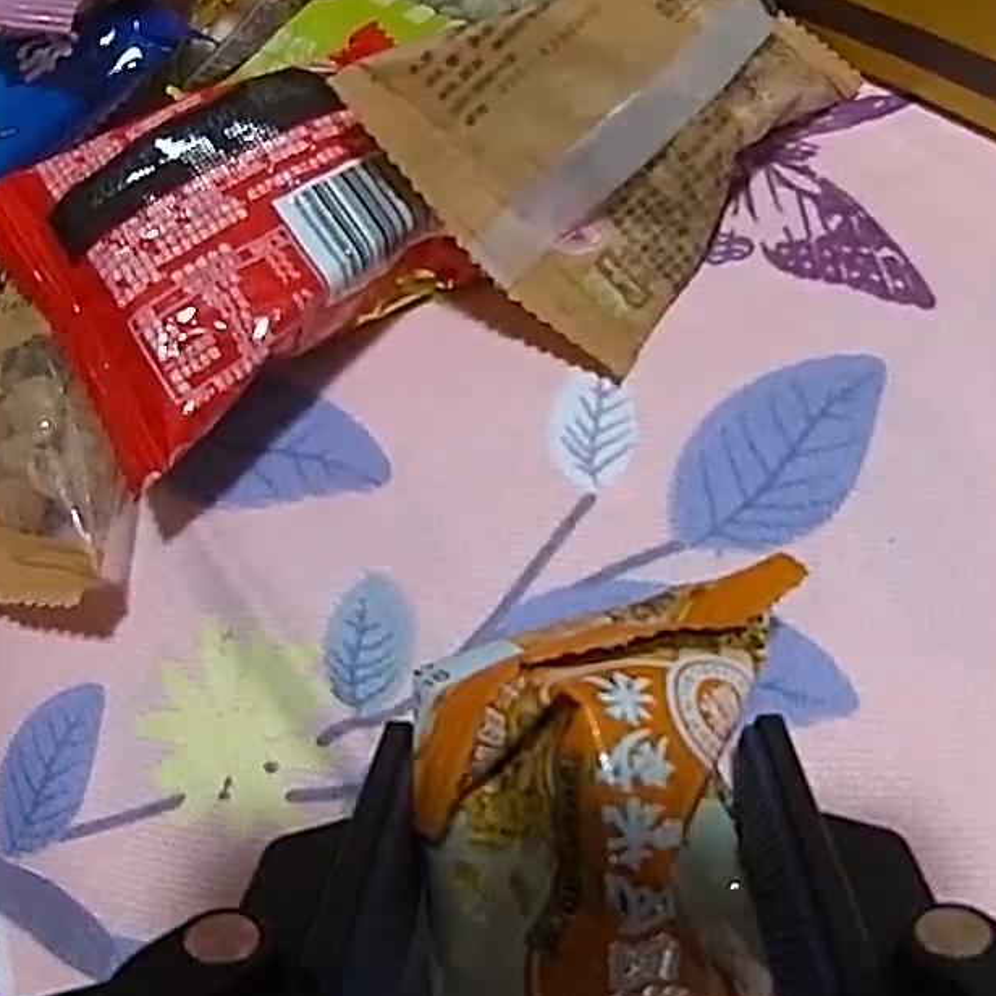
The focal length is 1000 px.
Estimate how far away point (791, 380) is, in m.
0.16
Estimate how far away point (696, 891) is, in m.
0.10
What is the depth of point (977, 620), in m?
0.14
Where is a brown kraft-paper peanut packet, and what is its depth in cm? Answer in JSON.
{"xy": [579, 138], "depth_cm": 15.3}
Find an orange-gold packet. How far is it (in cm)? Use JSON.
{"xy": [597, 962], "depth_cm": 9.5}
